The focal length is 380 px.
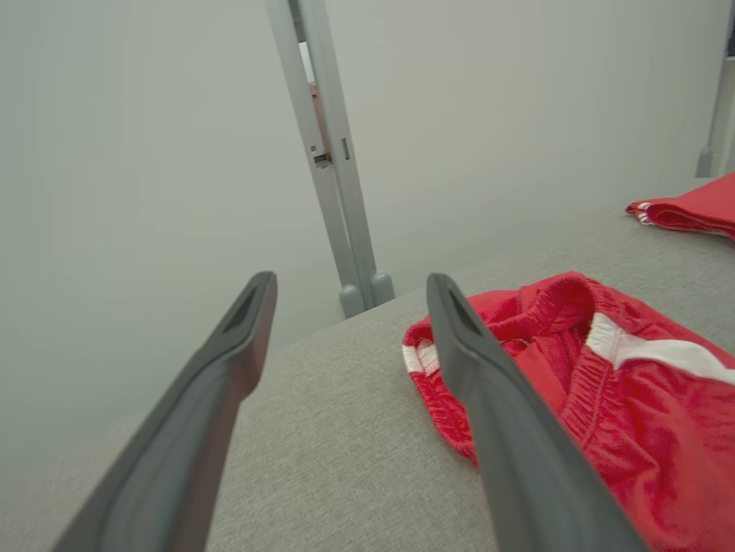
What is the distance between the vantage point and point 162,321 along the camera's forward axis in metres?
0.582

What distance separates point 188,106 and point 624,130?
0.886m

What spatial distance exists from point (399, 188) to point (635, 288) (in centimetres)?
40.3

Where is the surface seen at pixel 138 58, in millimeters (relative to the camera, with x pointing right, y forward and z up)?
(-293, 440, 279)

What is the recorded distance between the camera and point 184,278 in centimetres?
57.1

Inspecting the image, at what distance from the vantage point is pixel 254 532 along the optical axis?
8.63 inches

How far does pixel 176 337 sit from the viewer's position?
603 mm

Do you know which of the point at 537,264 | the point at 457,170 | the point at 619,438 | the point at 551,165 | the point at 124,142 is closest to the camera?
the point at 619,438

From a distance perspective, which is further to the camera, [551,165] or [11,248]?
[551,165]

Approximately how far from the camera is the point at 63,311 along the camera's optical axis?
51.4cm

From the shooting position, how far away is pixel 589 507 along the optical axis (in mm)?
55

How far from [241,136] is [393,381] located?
1.369 ft

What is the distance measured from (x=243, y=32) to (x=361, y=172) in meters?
0.267

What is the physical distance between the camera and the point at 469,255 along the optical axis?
2.615 feet

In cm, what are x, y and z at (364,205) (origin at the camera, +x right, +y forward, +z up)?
(-0.4, 65.5, 12.4)

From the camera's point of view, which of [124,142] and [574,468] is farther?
[124,142]

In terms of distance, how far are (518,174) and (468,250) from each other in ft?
0.588

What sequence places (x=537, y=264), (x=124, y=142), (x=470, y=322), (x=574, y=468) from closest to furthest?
(x=574, y=468) < (x=470, y=322) < (x=537, y=264) < (x=124, y=142)

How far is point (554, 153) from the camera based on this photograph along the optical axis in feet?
2.571

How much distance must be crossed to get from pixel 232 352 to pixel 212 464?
0.072 ft

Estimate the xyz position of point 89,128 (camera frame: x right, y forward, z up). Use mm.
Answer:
(-362, 445, 192)

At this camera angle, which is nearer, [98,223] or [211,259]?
[98,223]

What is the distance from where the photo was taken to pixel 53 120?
1.396 ft
